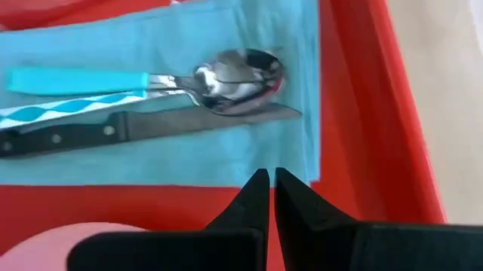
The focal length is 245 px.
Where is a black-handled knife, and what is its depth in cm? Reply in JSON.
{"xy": [151, 127], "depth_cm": 16.0}
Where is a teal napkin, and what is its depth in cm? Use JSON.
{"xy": [189, 151], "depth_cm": 15.9}
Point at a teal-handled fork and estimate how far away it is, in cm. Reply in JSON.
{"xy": [76, 81], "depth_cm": 16.5}
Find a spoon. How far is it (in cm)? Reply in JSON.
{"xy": [242, 74], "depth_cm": 15.0}
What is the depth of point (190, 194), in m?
0.16
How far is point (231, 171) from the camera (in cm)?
15.4
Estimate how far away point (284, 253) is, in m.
0.08
